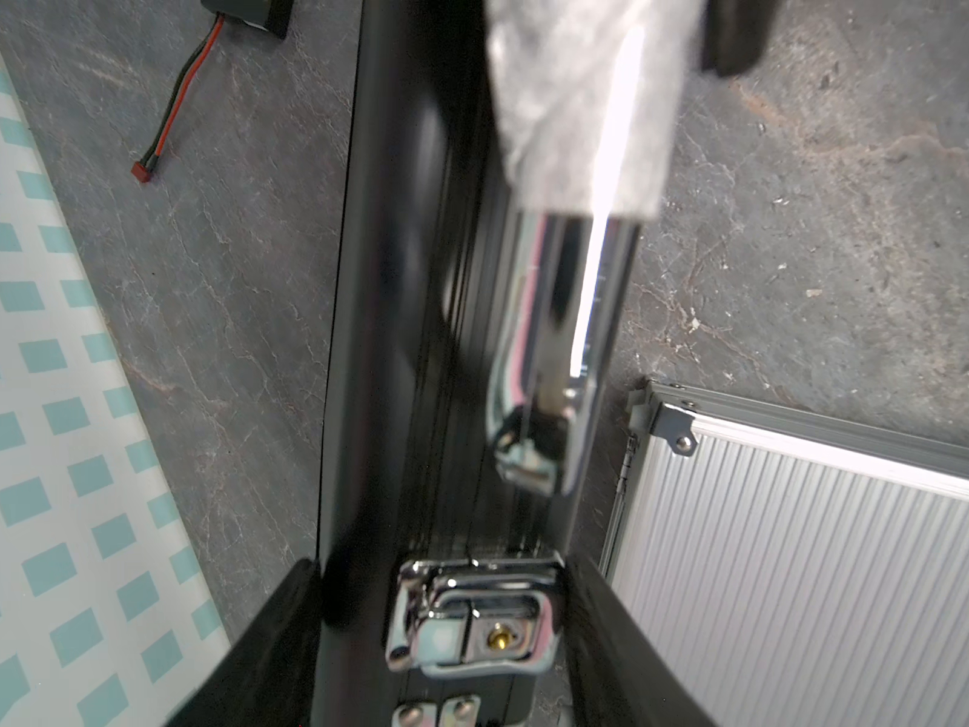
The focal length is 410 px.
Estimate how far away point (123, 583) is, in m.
0.393
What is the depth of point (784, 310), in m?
0.217
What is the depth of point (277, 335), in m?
0.340
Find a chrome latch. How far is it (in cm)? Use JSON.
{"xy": [475, 622], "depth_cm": 8.7}
